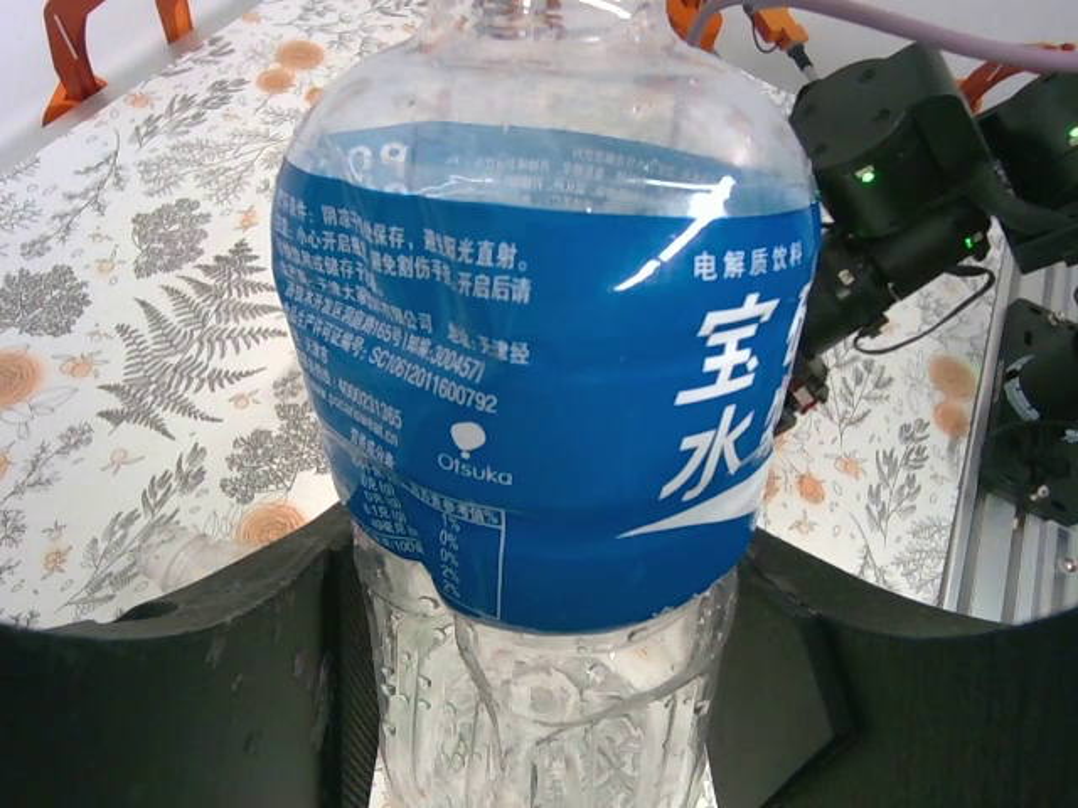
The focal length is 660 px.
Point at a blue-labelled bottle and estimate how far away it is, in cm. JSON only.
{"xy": [548, 217], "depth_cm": 5.5}
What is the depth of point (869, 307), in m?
0.337
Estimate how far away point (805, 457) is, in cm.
45.9
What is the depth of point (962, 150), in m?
0.272
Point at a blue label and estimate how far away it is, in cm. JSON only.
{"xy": [548, 388], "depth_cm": 6.0}
